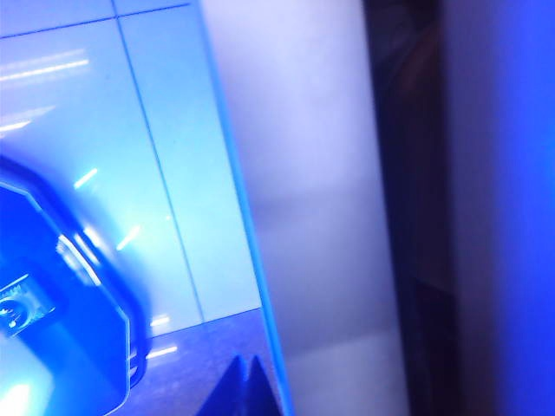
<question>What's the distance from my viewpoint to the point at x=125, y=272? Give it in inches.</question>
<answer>28.6 inches.</answer>
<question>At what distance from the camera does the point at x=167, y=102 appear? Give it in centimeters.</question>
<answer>66.7 centimeters.</answer>
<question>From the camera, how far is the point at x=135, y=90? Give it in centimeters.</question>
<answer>65.4 centimeters.</answer>
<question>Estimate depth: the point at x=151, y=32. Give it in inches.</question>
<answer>25.2 inches.</answer>
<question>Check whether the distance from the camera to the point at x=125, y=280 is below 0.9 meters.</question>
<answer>Yes.</answer>
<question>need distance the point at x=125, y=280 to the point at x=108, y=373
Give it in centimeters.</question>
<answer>16.0 centimeters.</answer>
